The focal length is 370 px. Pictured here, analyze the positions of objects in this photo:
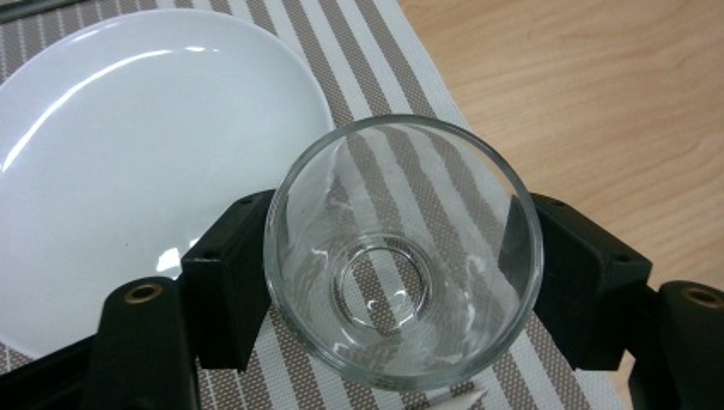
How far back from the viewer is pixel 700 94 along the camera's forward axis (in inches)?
8.63

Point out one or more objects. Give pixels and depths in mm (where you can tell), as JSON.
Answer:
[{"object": "clear drinking glass", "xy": [403, 257]}, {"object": "placemat", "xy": [359, 52], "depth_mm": 229}, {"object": "white plate", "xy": [128, 146], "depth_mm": 206}]

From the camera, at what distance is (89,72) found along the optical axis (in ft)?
0.703

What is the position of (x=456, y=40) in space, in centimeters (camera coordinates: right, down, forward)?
(6.1, -10.4, 23.3)

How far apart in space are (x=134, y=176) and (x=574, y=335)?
8.44 inches

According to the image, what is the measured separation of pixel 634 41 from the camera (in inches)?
9.12

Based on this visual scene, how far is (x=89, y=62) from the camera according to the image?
0.699 ft

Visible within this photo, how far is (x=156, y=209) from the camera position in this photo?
0.644ft

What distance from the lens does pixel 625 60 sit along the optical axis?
22.8 cm

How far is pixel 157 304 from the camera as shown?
66 millimetres

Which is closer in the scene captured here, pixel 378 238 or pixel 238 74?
pixel 378 238

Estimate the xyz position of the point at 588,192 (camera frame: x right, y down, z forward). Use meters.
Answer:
(0.125, -0.007, 0.201)

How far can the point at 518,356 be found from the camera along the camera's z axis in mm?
175

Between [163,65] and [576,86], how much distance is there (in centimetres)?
24.8

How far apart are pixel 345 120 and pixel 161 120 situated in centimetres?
10.5

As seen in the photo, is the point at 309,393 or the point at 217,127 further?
the point at 217,127

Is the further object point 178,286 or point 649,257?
point 649,257
